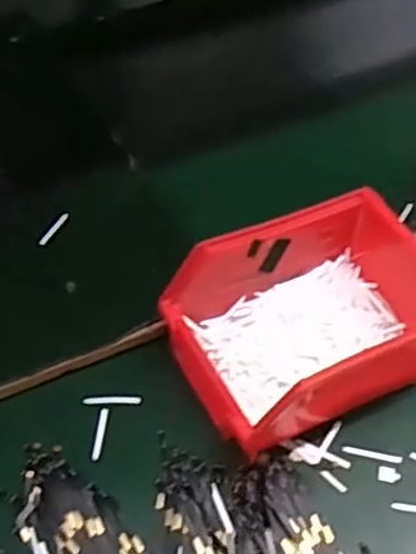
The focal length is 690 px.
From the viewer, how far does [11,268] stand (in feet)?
1.538

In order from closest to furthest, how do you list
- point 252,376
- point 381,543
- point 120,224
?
point 381,543
point 252,376
point 120,224

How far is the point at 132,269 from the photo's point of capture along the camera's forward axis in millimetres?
528

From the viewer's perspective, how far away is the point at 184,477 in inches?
14.23

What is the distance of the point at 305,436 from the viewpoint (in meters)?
0.385

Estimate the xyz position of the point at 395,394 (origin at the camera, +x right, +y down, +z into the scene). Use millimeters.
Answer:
(111, 70, 410)

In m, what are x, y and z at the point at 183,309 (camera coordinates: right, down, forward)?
(-0.014, 0.019, 0.394)

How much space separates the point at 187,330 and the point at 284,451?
3.39 inches

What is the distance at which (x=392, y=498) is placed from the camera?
1.193ft

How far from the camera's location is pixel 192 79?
808 millimetres

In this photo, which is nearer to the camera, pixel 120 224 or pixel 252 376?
pixel 252 376

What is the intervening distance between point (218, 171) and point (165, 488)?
0.260 metres

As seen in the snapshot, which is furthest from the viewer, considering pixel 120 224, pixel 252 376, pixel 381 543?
pixel 120 224

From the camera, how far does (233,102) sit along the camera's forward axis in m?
0.851

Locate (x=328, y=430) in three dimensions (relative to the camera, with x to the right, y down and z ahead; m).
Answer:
(0.068, 0.087, 0.389)

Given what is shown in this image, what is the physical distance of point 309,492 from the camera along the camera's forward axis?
0.361 meters

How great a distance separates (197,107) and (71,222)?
372 mm

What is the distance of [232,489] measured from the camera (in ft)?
1.176

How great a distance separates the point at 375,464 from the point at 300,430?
0.146 ft

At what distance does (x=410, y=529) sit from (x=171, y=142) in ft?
1.837

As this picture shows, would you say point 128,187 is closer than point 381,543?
No

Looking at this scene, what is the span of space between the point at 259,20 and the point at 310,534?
2.147 ft

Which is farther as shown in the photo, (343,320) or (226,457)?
(343,320)
